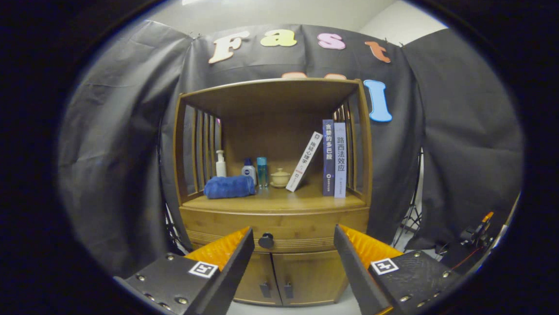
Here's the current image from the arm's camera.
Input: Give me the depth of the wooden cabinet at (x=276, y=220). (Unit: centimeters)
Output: 36.8
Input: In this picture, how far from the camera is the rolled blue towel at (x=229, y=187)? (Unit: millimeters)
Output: 493
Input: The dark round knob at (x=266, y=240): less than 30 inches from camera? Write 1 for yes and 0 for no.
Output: 1
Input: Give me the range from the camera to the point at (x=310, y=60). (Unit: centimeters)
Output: 75.6
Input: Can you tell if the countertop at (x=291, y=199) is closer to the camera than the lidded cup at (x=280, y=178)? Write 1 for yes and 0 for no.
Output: 1
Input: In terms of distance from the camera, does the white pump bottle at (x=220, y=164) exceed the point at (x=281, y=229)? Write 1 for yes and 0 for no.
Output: 1
